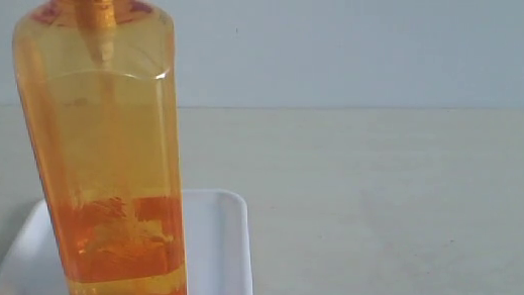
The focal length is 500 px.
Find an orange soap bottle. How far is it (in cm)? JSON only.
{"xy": [115, 202], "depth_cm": 27.0}
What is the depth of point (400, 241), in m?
0.432
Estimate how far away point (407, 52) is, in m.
0.610
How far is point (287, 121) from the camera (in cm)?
63.2
